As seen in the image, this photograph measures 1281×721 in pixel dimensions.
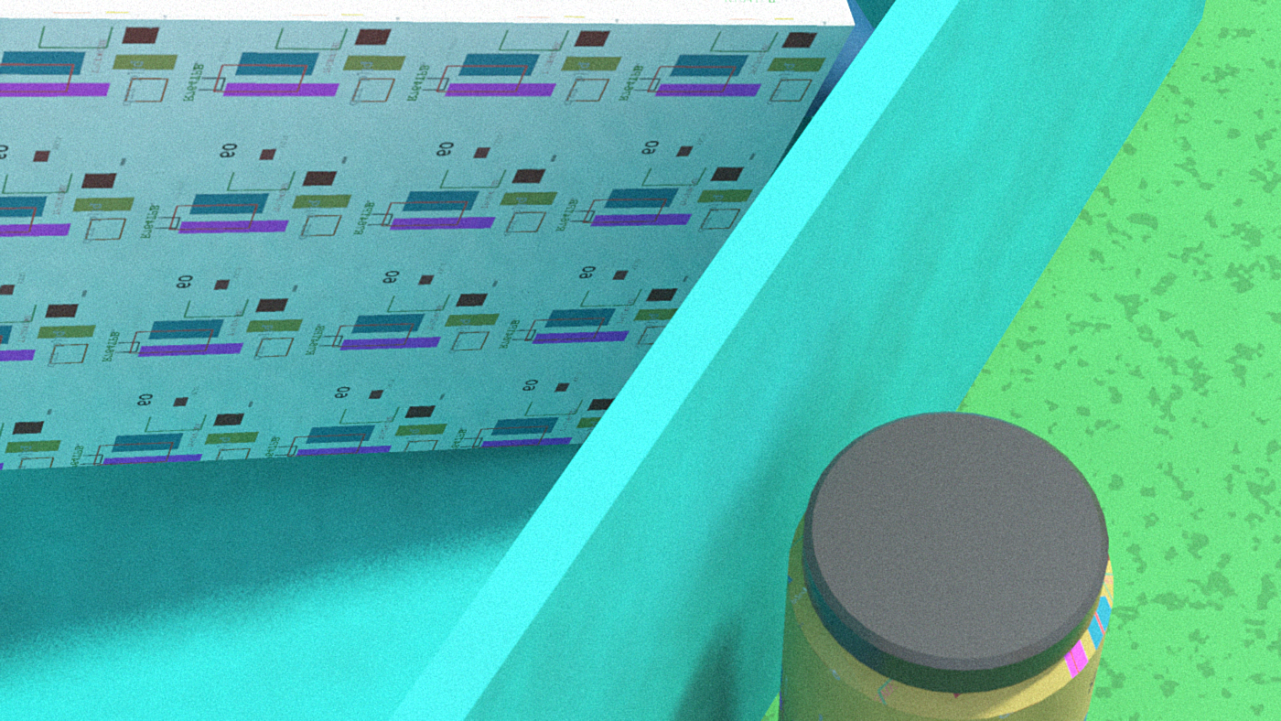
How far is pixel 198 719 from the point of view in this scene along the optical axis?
0.896 m

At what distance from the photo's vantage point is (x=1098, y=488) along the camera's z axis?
94.6 cm

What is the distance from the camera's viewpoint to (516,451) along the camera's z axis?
94.8 centimetres

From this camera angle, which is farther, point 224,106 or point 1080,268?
point 1080,268

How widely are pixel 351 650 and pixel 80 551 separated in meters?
0.087

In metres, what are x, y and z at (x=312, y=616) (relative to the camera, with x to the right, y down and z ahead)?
(-0.094, 0.074, 0.916)

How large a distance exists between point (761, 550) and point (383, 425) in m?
0.142

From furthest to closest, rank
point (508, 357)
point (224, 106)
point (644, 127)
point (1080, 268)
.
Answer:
1. point (1080, 268)
2. point (508, 357)
3. point (644, 127)
4. point (224, 106)

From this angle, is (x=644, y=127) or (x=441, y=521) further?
(x=441, y=521)

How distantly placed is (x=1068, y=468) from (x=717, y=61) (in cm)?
13.5

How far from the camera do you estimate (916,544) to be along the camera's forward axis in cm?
75.4

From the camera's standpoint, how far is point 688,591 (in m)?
0.768

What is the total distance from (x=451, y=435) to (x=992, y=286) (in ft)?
0.538

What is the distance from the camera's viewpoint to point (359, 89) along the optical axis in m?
0.771

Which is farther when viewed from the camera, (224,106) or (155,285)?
(155,285)

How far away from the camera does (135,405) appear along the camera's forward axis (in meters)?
0.867

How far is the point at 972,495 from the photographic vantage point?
76.2cm

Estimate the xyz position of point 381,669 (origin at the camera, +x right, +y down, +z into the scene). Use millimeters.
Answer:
(-74, 88, 905)

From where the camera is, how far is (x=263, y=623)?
91.4 cm

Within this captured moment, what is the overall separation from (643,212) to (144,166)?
141 mm

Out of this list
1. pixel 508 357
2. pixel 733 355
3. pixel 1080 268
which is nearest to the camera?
pixel 733 355

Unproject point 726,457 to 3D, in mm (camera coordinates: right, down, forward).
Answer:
(20, 23, 747)

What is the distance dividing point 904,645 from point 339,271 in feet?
0.633
